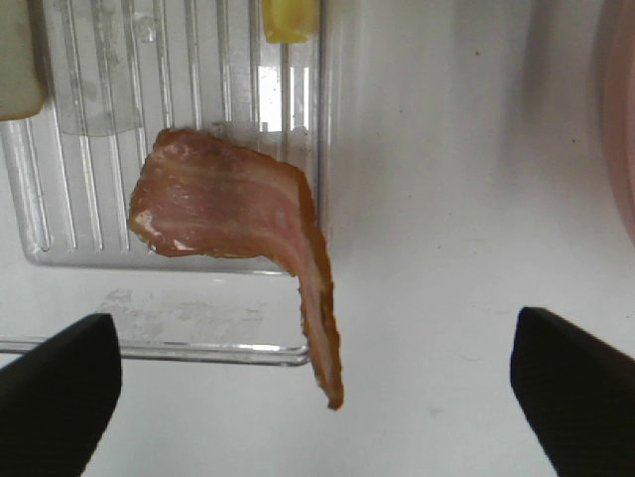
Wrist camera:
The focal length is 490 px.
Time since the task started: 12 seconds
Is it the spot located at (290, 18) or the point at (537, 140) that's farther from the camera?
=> point at (537, 140)
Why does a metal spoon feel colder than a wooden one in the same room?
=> Metal conducts heat away from the skin faster than wood does.
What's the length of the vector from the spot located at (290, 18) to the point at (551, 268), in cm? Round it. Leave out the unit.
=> 14
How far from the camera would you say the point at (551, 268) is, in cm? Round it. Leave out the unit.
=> 19
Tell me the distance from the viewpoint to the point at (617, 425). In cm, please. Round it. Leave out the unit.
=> 8
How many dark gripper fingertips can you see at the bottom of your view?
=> There are two dark fingertips.
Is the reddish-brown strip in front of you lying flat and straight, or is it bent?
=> Bent
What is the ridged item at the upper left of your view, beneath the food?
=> A clear plastic tray
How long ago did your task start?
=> 12 seconds
